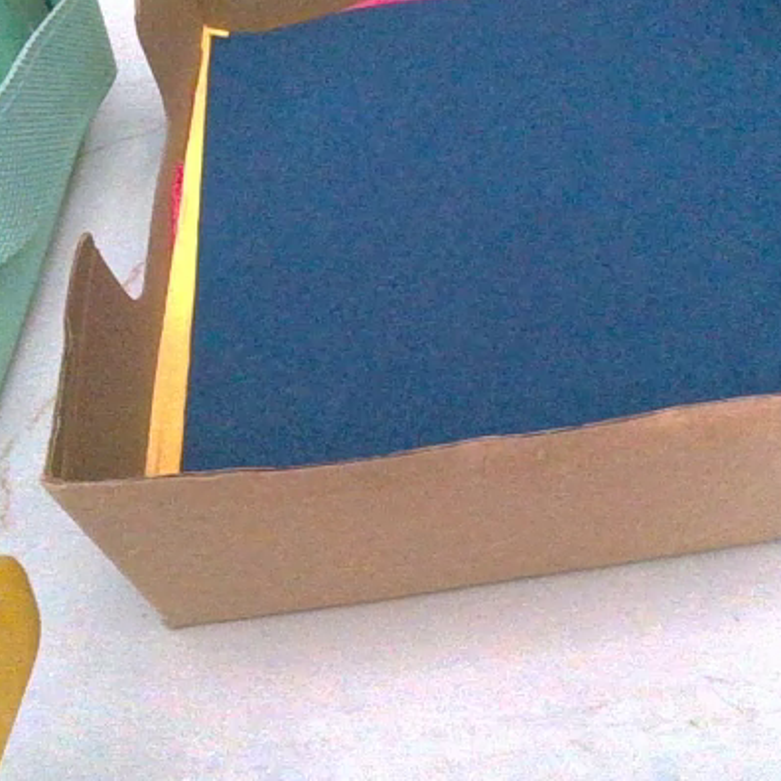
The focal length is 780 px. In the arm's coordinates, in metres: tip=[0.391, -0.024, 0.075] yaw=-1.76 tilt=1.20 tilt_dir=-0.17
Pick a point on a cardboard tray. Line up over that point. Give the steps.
Cardboard tray: pixel (221, 545)
Spot straight below the gripper: (443, 734)
Gap right in the picture ≈ -0.034 m
Gap up in the picture ≈ 0.020 m
Picture right, in the arm's axes = (cos(yaw), sin(yaw)) = (cos(-1.76), sin(-1.76)) = (-0.188, -0.982)
Picture up, in the arm's axes = (-sin(yaw), cos(yaw)) = (0.982, -0.188)
Move = gap right * picture right + gap up * picture up = -0.034 * (-0.188, -0.982) + 0.020 * (0.982, -0.188) = (0.026, 0.030) m
Target = tip + move = (0.391, -0.024) + (0.026, 0.030) = (0.417, 0.006) m
Length of the move = sqrt(0.026^2 + 0.030^2) = 0.040 m
Already lined up (within 0.02 m)? 0.040 >= 0.02, so no
